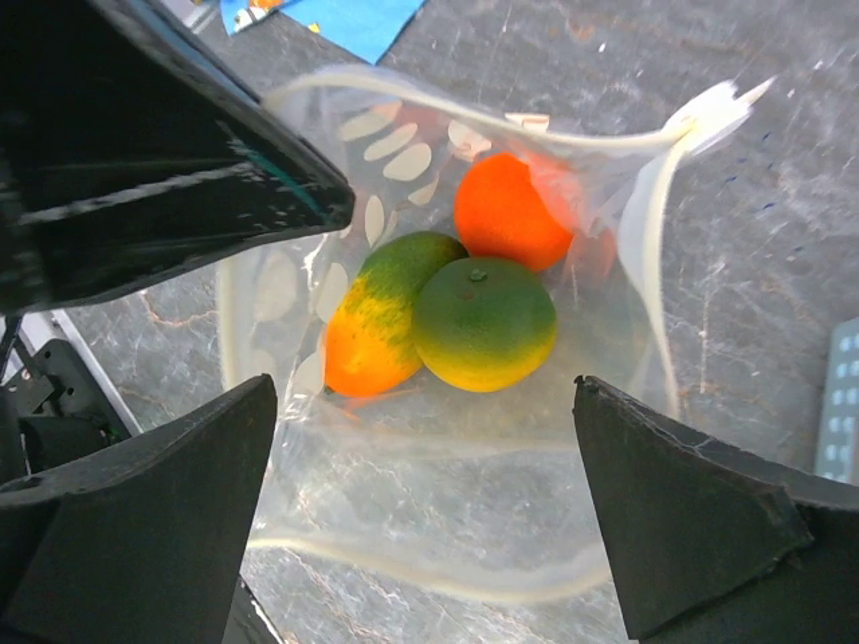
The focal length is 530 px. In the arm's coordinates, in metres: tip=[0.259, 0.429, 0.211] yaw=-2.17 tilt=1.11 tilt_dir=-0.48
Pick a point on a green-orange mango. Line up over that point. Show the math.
Green-orange mango: pixel (376, 329)
Spot straight below the gripper: (493, 410)
Error right in the image ≈ -0.058 m
Error up in the image ≈ 0.044 m
Image right, in the arm's axes = (cos(yaw), sin(yaw)) = (cos(-2.17), sin(-2.17)) = (-0.564, -0.826)
Image up, in the arm's axes = (-sin(yaw), cos(yaw)) = (0.826, -0.564)
Move = error right * image right + error up * image up = -0.058 * (-0.564, -0.826) + 0.044 * (0.826, -0.564) = (0.069, 0.023) m
New position = tip + move = (0.259, 0.429) + (0.069, 0.023) = (0.328, 0.452) m
Distance to move = sqrt(0.069^2 + 0.023^2) = 0.073 m
Already lined up (within 0.02 m)? 0.073 >= 0.02, so no
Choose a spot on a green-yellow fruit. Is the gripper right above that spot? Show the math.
Green-yellow fruit: pixel (483, 322)
Spot straight below the gripper: (493, 410)
Error right in the image ≈ 0.004 m
Error up in the image ≈ 0.042 m
Image right, in the arm's axes = (cos(yaw), sin(yaw)) = (cos(-2.17), sin(-2.17)) = (-0.564, -0.826)
Image up, in the arm's axes = (-sin(yaw), cos(yaw)) = (0.826, -0.564)
Move = error right * image right + error up * image up = 0.004 * (-0.564, -0.826) + 0.042 * (0.826, -0.564) = (0.032, -0.027) m
New position = tip + move = (0.259, 0.429) + (0.032, -0.027) = (0.291, 0.402) m
Distance to move = sqrt(0.032^2 + (-0.027)^2) = 0.042 m
Lined up (within 0.02 m)? 0.042 >= 0.02, so no
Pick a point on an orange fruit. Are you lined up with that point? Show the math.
Orange fruit: pixel (510, 208)
Spot straight below the gripper: (493, 410)
Error right in the image ≈ 0.020 m
Error up in the image ≈ 0.103 m
Image right, in the arm's axes = (cos(yaw), sin(yaw)) = (cos(-2.17), sin(-2.17)) = (-0.564, -0.826)
Image up, in the arm's axes = (-sin(yaw), cos(yaw)) = (0.826, -0.564)
Move = error right * image right + error up * image up = 0.020 * (-0.564, -0.826) + 0.103 * (0.826, -0.564) = (0.074, -0.075) m
New position = tip + move = (0.259, 0.429) + (0.074, -0.075) = (0.333, 0.354) m
Distance to move = sqrt(0.074^2 + (-0.075)^2) = 0.105 m
Lined up (within 0.02 m)? 0.105 >= 0.02, so no
